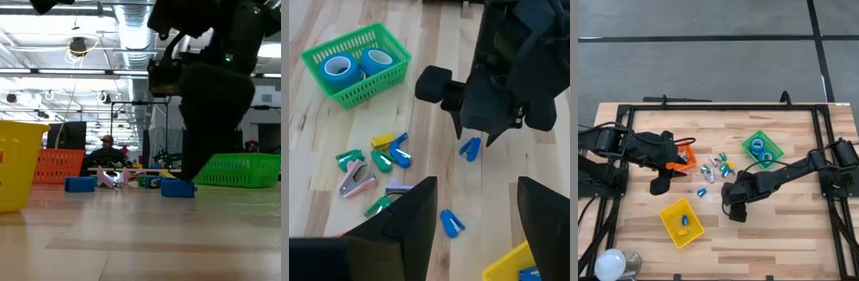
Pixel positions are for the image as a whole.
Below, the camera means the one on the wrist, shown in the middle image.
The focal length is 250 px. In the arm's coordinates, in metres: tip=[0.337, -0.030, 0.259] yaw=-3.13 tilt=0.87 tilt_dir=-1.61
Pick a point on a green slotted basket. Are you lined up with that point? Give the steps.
Green slotted basket: pixel (383, 79)
Spot straight below the gripper: (452, 256)
Error right in the image ~ -0.122 m
Error up in the image ~ 0.270 m
Image right, in the arm's axes = (cos(yaw), sin(yaw)) = (cos(-3.13), sin(-3.13)) = (-1.000, -0.012)
Image up, in the arm's axes = (-sin(yaw), cos(yaw)) = (0.012, -1.000)
Move = error right * image right + error up * image up = -0.122 * (-1.000, -0.012) + 0.270 * (0.012, -1.000) = (0.125, -0.269) m
Goal = tip + move = (0.337, -0.030) + (0.125, -0.269) = (0.462, -0.299) m
Length of the move = sqrt(0.125**2 + (-0.269)**2) = 0.297 m
Lined up (within 0.02 m)? 0.297 >= 0.02, so no
